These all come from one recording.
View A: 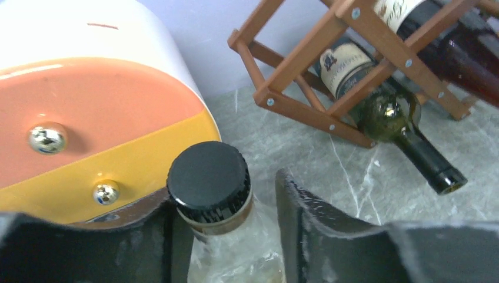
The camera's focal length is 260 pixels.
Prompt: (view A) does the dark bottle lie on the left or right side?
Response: right

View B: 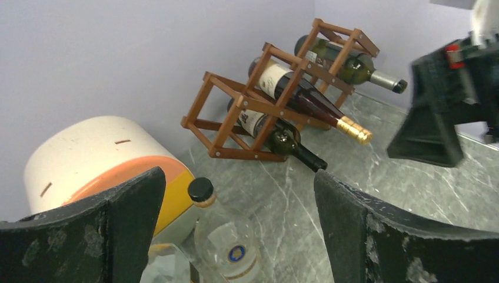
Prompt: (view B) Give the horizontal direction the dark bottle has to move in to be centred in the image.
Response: left

